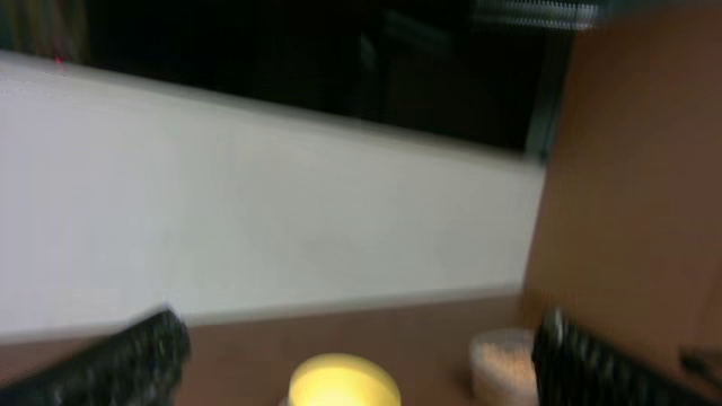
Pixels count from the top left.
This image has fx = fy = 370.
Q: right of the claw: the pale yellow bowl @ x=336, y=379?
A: Nope.
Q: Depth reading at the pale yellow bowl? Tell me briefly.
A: Around 0.432 m.
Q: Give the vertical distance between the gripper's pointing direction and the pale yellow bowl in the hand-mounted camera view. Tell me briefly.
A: Offset is 0.305 m down.
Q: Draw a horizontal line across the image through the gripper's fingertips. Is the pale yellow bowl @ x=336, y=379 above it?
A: Nope.
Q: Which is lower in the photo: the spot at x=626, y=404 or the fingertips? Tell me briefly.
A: In the photo, the spot at x=626, y=404 appears lower than the fingertips.
